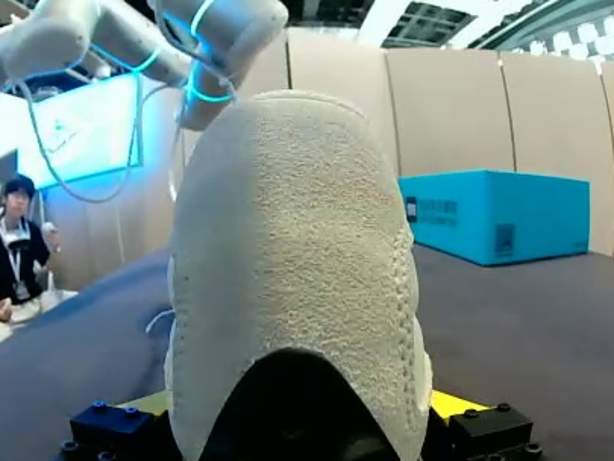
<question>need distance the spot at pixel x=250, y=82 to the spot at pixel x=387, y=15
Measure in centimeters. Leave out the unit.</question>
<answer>316.6</answer>
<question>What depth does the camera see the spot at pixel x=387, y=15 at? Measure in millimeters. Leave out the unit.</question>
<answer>3569</answer>
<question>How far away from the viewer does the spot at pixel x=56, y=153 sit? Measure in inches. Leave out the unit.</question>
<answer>63.5</answer>
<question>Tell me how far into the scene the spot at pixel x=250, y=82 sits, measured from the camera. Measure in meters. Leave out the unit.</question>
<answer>1.684</answer>
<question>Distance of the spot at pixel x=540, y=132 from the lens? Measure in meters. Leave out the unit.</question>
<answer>1.633</answer>
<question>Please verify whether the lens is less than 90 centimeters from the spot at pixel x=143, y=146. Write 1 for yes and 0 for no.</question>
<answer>0</answer>
